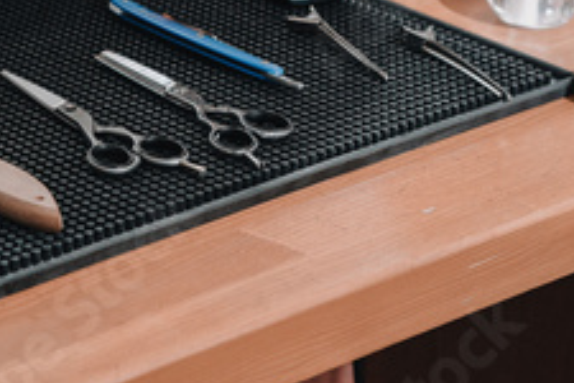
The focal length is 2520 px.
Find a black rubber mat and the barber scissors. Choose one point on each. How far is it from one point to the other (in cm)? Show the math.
Black rubber mat: at (88, 197), depth ≈ 119.4 cm
Barber scissors: at (213, 116), depth ≈ 126.9 cm
Offset across the image ≈ 7.5 cm
Depth offset = 126.9 - 119.4 = 7.5 cm
Distance = √(offset across the image² + depth offset²) = √(7.5² + 7.5²) = 10.6 cm
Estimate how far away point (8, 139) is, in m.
1.249
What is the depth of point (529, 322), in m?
1.488
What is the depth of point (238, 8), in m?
1.395
